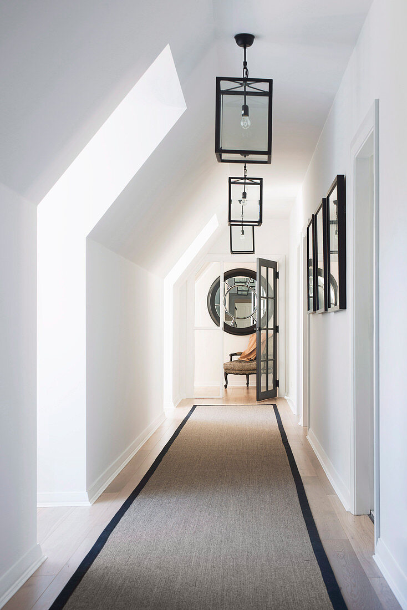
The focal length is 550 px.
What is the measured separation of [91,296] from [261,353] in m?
4.27

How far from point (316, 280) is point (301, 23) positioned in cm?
197

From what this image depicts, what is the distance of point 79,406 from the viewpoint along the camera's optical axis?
10.8 ft

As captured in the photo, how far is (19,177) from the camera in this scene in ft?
7.42

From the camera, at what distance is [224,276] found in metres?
9.72

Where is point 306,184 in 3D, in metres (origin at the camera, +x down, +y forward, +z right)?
(-1.22, 5.57, 1.04)

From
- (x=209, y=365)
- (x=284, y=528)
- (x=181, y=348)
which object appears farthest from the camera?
(x=209, y=365)

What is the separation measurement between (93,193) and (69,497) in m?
1.81

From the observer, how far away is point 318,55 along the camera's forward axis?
324cm

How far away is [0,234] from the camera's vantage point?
7.14ft

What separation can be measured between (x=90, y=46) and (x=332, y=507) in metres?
2.72

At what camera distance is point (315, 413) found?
480 centimetres

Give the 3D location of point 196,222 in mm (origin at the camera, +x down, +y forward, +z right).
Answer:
(-909, 6051, -77)

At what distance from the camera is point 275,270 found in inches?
314

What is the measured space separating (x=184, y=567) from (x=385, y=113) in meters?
2.17

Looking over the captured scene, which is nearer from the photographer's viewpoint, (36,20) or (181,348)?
(36,20)

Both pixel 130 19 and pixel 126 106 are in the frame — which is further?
pixel 126 106

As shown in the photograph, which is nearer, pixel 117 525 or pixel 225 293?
pixel 117 525

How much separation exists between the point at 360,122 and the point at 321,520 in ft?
7.12

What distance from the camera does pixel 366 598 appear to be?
6.93 feet

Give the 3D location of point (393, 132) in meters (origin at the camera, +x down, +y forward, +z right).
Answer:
(-0.71, 2.25, 0.78)

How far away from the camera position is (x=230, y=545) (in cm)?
264

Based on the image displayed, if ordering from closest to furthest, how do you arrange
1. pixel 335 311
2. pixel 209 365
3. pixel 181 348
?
pixel 335 311
pixel 181 348
pixel 209 365
